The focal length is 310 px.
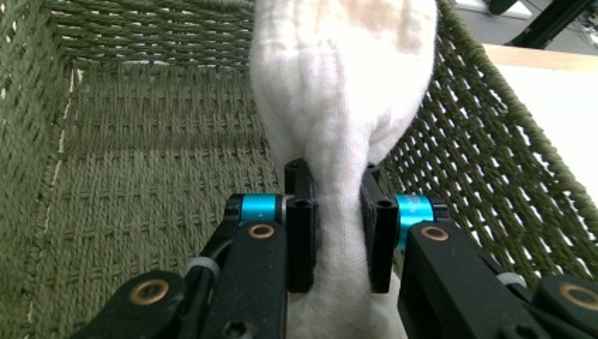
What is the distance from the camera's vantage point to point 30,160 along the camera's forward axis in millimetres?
167

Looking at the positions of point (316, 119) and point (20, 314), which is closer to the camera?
point (316, 119)

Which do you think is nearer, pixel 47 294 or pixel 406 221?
pixel 406 221

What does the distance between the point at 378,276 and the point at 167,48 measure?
0.239 metres

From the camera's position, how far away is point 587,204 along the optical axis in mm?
136

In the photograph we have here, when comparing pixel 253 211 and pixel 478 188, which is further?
pixel 478 188

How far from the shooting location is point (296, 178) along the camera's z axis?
0.095m

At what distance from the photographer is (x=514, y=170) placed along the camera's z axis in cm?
16.4

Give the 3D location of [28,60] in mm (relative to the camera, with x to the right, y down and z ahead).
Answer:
(-149, -60, 168)

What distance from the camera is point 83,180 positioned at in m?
0.195

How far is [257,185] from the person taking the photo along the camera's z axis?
0.223 metres

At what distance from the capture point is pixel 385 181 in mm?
257

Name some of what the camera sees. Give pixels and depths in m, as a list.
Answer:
- cloth (339,120): 0.100 m

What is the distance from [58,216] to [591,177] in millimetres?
508

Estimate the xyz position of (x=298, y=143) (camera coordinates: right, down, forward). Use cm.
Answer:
(0.0, -1.0, 11.4)

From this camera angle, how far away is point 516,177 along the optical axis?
0.163 m

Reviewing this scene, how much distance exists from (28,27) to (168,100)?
0.089 metres

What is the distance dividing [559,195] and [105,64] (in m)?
0.308
